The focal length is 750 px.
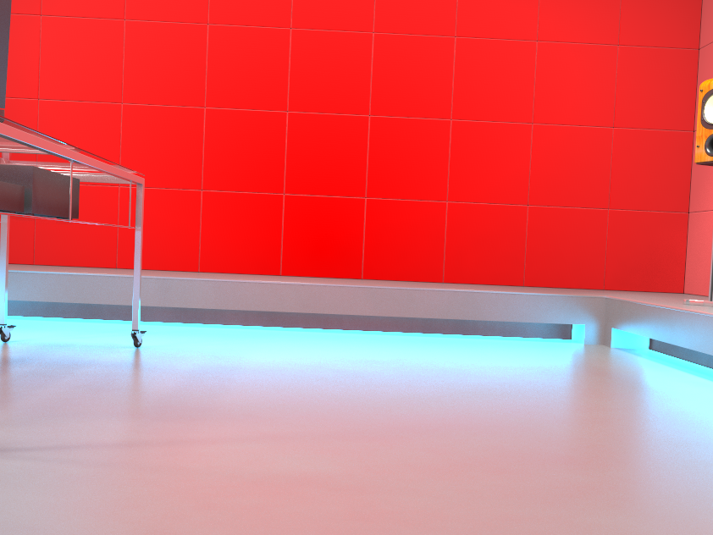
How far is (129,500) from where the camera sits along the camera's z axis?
1229 millimetres

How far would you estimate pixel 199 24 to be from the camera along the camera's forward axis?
4.53m

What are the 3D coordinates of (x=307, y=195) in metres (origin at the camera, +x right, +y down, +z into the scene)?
(-0.30, -0.44, 4.58)

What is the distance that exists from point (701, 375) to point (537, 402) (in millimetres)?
1087

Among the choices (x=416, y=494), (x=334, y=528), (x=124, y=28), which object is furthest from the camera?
(x=124, y=28)

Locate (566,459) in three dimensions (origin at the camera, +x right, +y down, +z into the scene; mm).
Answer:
(454, 415, 1628)

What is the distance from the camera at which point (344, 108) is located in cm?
458

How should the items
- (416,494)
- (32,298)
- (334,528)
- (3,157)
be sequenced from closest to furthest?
(334,528)
(416,494)
(3,157)
(32,298)

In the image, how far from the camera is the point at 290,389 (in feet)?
7.42

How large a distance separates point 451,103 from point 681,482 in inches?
135

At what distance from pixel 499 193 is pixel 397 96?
33.9 inches

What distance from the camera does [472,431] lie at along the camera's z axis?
184 cm

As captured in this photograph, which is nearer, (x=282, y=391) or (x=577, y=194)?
(x=282, y=391)

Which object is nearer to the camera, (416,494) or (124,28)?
(416,494)

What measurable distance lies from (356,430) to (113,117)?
3.36 m

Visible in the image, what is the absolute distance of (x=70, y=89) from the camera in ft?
14.8

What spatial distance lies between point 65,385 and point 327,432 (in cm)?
88

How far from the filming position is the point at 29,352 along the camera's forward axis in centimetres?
273

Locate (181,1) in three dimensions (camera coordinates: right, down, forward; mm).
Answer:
(-1052, -1601, 4516)

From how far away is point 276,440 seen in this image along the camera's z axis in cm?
166

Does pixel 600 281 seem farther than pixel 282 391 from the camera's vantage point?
Yes

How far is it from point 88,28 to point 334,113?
156 centimetres

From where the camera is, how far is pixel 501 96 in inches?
182
